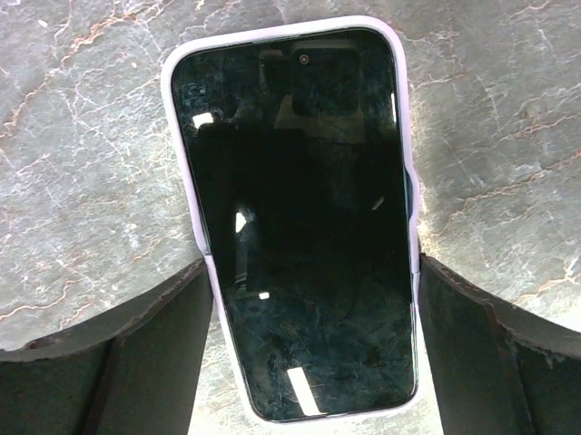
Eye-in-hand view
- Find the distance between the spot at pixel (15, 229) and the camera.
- It's about 153 millimeters away.
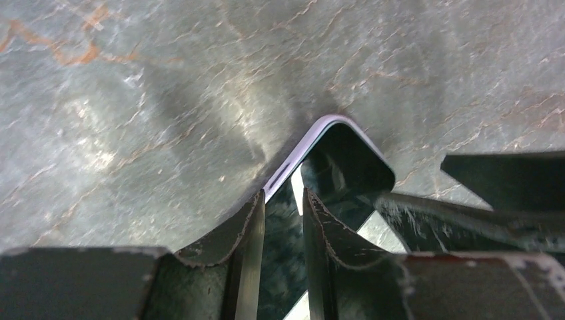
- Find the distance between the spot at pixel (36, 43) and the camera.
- It's about 119 millimeters away.
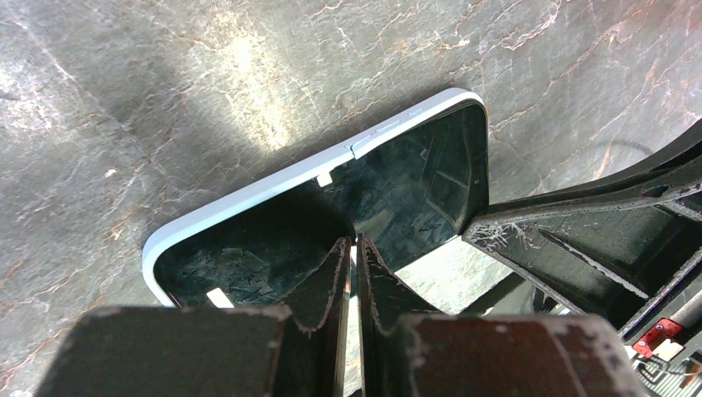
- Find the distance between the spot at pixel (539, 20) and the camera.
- It's about 173 millimeters away.
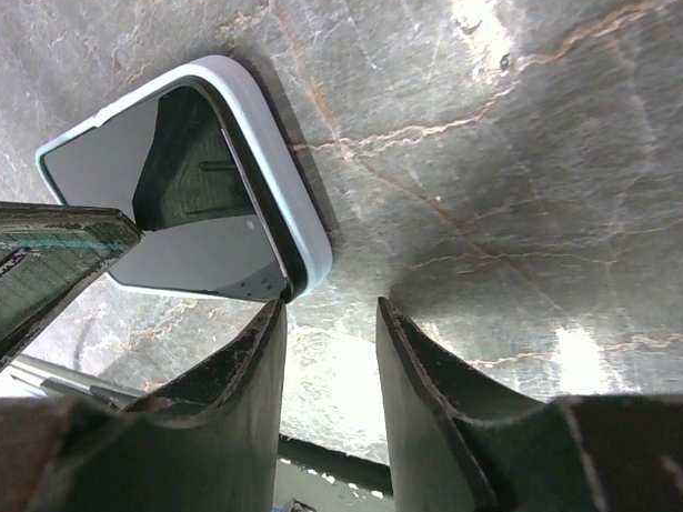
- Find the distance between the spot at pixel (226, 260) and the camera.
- It's about 167 millimeters away.
